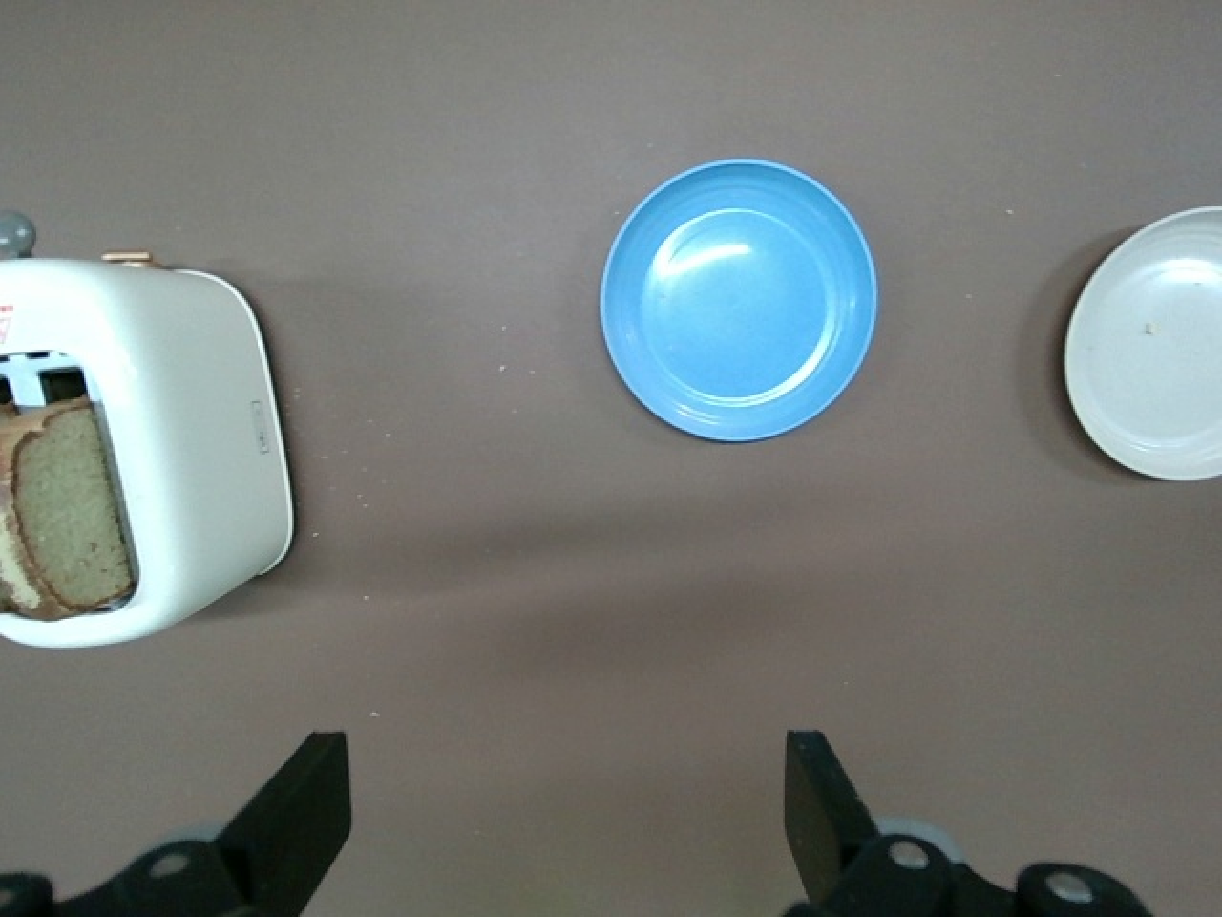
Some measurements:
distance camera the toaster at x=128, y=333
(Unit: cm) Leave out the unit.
40.4

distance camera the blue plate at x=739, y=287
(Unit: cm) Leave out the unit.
54.6

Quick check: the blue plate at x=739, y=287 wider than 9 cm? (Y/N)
Y

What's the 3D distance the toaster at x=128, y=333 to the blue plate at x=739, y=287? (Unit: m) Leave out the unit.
0.391

